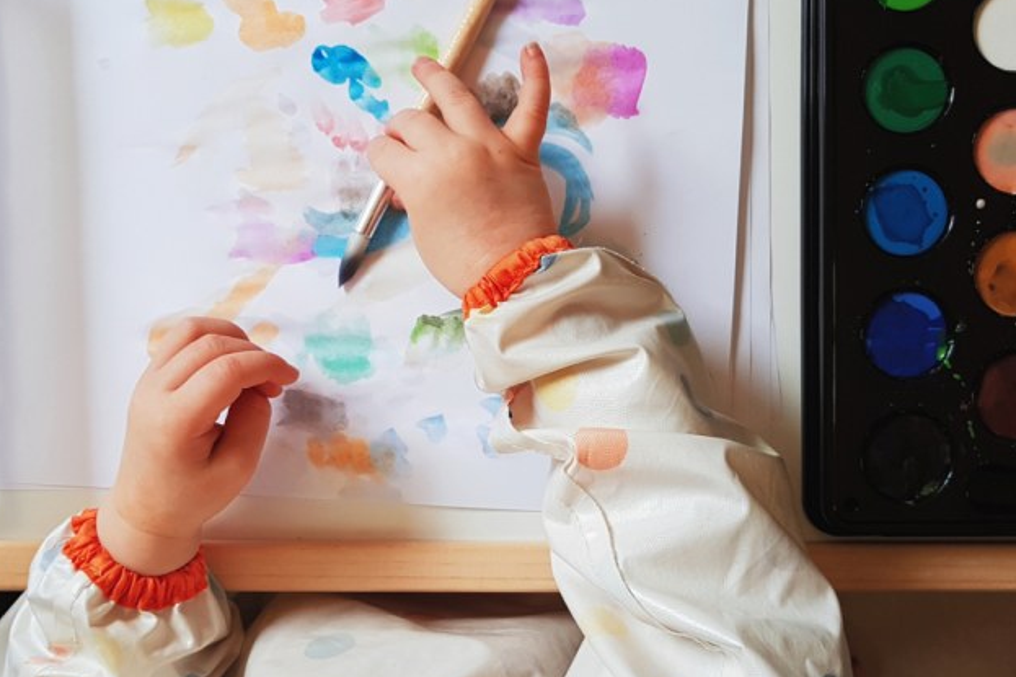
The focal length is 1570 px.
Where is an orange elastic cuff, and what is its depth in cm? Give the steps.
Pixel: (126, 578)
Endpoints: (66, 545), (193, 597)
Apparent span = √((193 − 66)² + (597 − 545)²) = 137 px
Actual span ≈ 5.0 cm
Distance = focal length × actual span ÷ apparent span = 1570 × 5.0 ÷ 137 = 57.3 cm
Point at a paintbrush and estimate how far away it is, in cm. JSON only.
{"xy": [424, 105], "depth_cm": 60.5}
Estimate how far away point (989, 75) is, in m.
0.604
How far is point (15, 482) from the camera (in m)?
0.606
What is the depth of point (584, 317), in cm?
56.0
